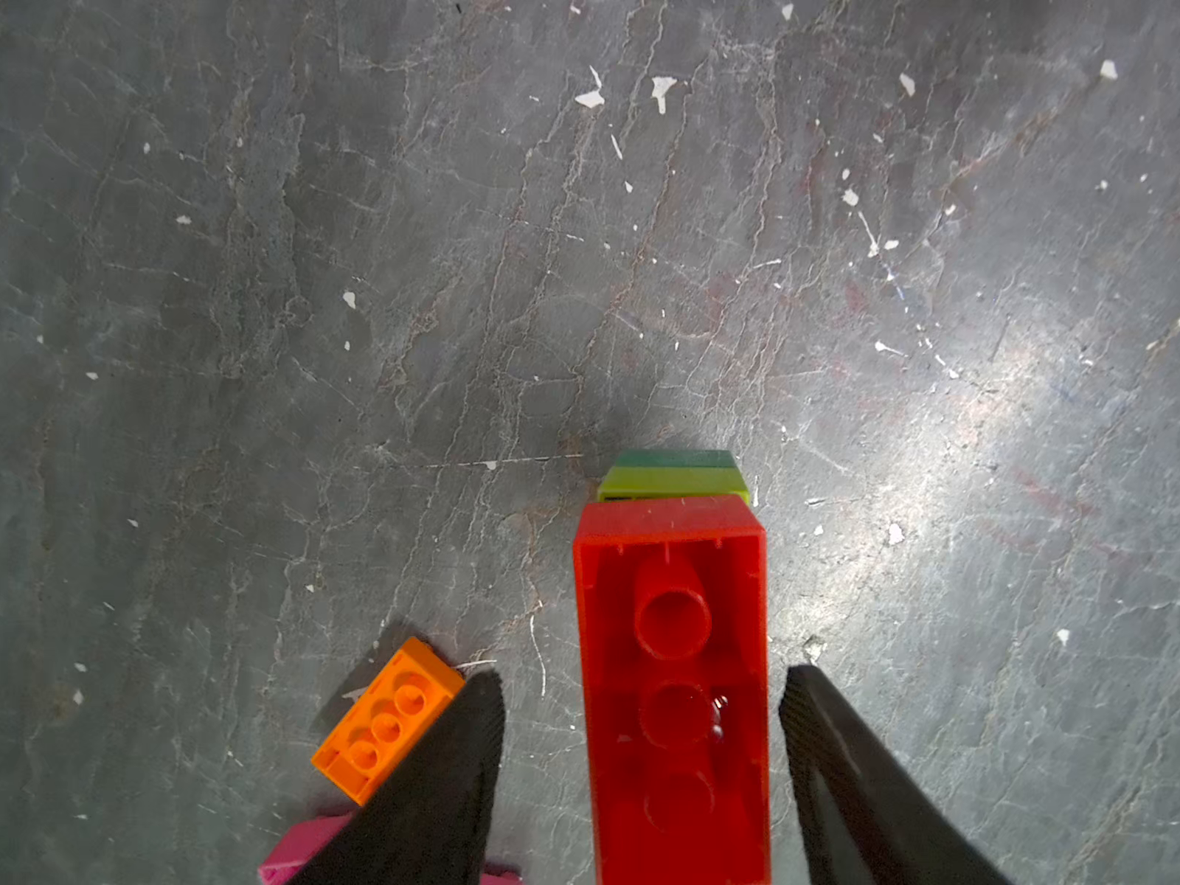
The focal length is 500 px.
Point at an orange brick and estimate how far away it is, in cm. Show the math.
Pixel: (411, 692)
Edge pixels: (334, 782), (438, 659)
Size in pixels = √((438 - 334)² + (782 - 659)²) = 161 px
True size ≈ 6.6 cm
Distance from the camera = focal length × true size / size in pixels = 500 × 6.6 / 161 = 20.5 cm
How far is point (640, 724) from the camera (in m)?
0.078
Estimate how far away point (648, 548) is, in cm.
8.2
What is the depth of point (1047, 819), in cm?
19.2
